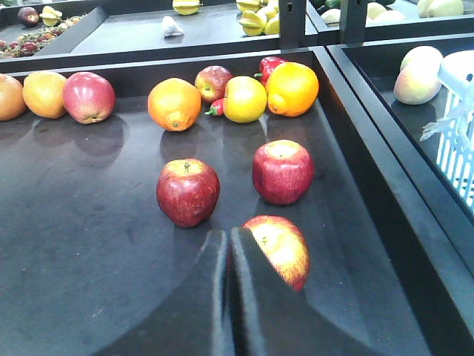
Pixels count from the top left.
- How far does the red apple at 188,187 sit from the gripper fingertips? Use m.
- around 0.298 metres
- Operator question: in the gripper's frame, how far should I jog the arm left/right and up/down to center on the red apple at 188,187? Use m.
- left by 0.040 metres, down by 0.107 metres
